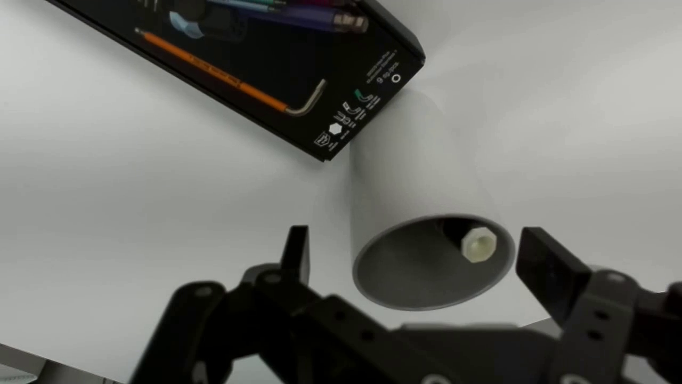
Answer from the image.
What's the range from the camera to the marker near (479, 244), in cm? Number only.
17.3
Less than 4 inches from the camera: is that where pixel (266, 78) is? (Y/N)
N.
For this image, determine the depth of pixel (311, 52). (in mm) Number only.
215
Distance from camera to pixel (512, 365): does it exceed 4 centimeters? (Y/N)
Y.
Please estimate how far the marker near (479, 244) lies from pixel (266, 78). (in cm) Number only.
14.6
